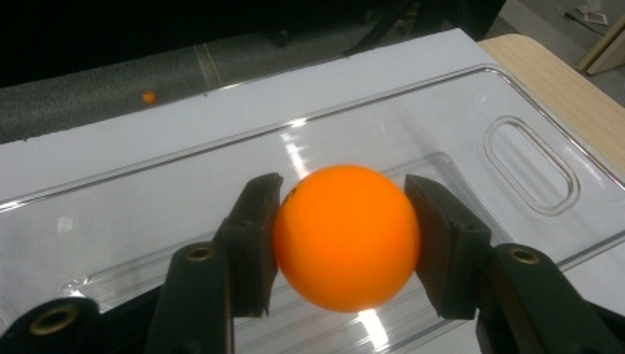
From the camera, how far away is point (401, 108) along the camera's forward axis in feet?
0.801

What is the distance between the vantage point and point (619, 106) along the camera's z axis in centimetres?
28.7

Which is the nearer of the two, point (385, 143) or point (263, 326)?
point (263, 326)

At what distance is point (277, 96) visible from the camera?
251 millimetres

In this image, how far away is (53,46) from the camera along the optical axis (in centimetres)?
99.4

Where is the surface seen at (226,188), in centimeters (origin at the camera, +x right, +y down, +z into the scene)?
(-5.4, 0.7, 20.3)

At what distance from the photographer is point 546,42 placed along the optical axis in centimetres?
139.5

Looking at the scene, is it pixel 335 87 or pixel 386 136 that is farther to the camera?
pixel 335 87

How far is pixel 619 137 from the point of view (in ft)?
0.874

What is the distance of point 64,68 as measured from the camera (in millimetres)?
1064

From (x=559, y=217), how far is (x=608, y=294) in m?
0.047

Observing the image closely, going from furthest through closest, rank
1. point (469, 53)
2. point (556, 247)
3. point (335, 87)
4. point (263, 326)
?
1. point (469, 53)
2. point (335, 87)
3. point (556, 247)
4. point (263, 326)

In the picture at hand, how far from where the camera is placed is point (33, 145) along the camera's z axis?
0.710ft

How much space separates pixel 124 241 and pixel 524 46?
399mm

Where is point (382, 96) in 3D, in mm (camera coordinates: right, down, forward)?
(55, -63, 250)

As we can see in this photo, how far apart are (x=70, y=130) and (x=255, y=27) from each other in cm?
111.0

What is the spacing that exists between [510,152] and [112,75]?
132.0cm
